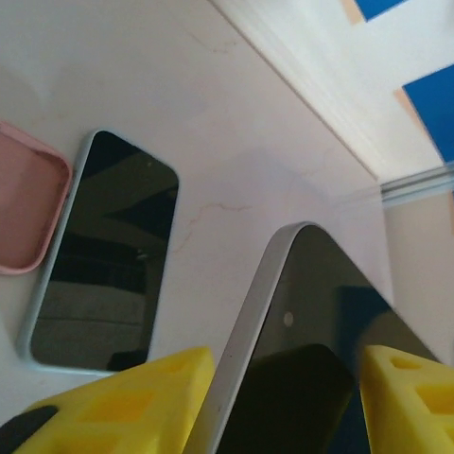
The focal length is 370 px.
Because of the phone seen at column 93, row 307, which side of the frame is the safe lane, right or left?

Right

Laying a cloth over one half of the frame, left or right, which half leaves the phone uncovered?

Right

